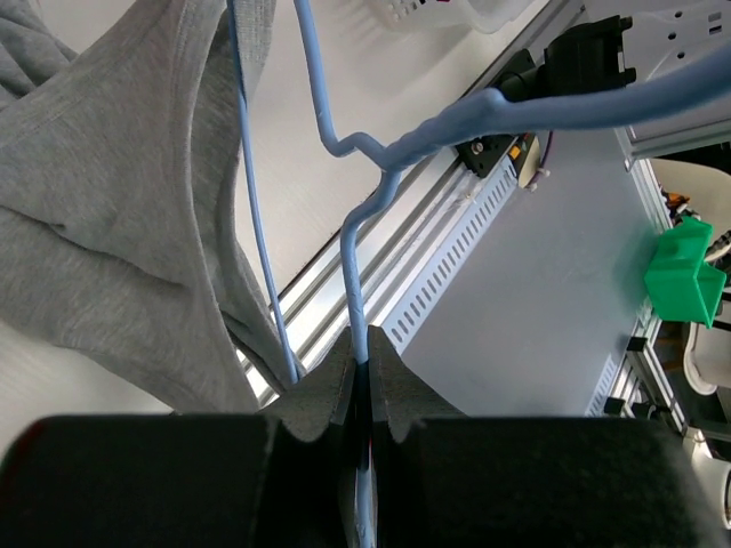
Estimate the distance between the camera and pixel 456,93.
About 493 millimetres
Is pixel 268,199 nearer to the camera than pixel 609,424, or the other way round?
Pixel 609,424
Let me know the depth of pixel 94,85.
About 237 millimetres
From where the camera sits, does pixel 681,62 lie nearer than pixel 692,380?
Yes
How far from the camera would you say pixel 123,107 is?
About 241 millimetres
